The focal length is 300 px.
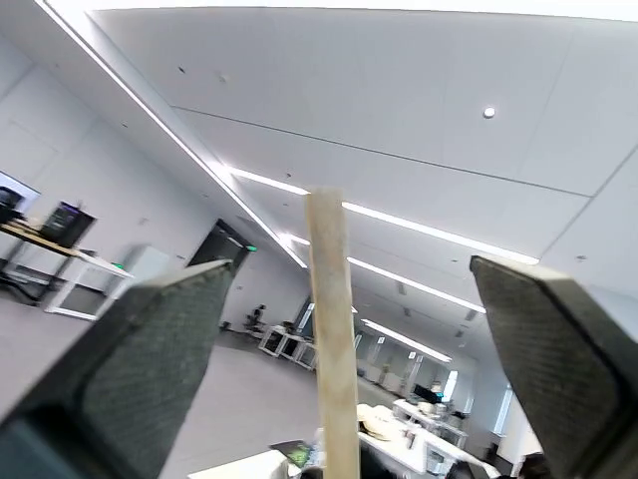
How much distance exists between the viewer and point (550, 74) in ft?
5.217

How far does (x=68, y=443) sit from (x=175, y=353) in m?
0.022

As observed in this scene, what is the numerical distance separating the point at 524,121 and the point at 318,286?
2.299 metres

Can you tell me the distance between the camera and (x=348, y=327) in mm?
88

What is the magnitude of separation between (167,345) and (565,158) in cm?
252.8

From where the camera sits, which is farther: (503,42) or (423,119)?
(423,119)

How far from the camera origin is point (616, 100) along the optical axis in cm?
155.0

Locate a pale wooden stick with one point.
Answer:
(331, 328)

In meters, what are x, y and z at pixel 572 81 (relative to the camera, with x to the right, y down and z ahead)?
(1.280, -0.912, 1.571)

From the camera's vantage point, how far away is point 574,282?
0.207 feet

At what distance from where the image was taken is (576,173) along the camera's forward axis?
200.2 centimetres

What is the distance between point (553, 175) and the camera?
2.087m

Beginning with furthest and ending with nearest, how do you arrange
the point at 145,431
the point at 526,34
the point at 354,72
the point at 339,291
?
the point at 354,72 > the point at 526,34 > the point at 339,291 > the point at 145,431

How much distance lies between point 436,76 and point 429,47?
0.176 meters

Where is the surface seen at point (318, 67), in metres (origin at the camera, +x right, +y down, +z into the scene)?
(-0.077, -1.330, 2.148)

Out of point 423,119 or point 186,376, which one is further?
point 423,119

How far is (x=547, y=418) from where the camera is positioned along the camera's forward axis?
62 millimetres

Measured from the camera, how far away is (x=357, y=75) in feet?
6.808
